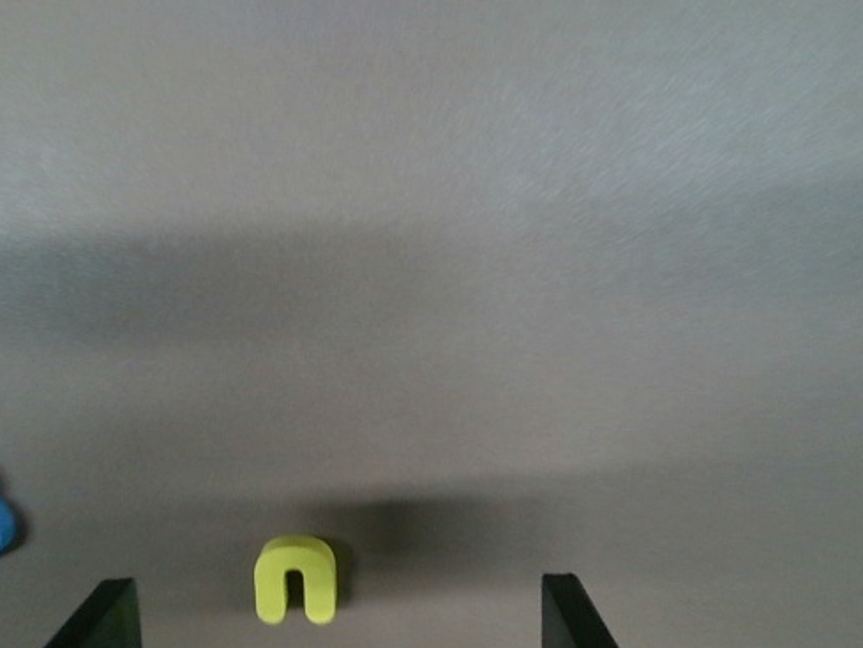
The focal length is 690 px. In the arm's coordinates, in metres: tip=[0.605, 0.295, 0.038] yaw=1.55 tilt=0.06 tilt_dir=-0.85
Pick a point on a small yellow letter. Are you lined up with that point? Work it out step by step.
Small yellow letter: pixel (306, 555)
Going straight down, the gripper lands at: (355, 515)
Error right in the image ~ -0.014 m
Error up in the image ~ -0.008 m
Image right, in the arm's axes = (cos(yaw), sin(yaw)) = (cos(1.55), sin(1.55)) = (0.021, 1.000)
Image up, in the arm's axes = (-sin(yaw), cos(yaw)) = (-1.000, 0.021)
Move = error right * image right + error up * image up = -0.014 * (0.021, 1.000) + (-0.008) * (-1.000, 0.021) = (0.008, -0.014) m
Target = tip + move = (0.605, 0.295) + (0.008, -0.014) = (0.613, 0.281) m
Distance to move = sqrt(0.008**2 + (-0.014)**2) = 0.016 m
Lined up (within 0.02 m)? 0.016 < 0.02, so yes
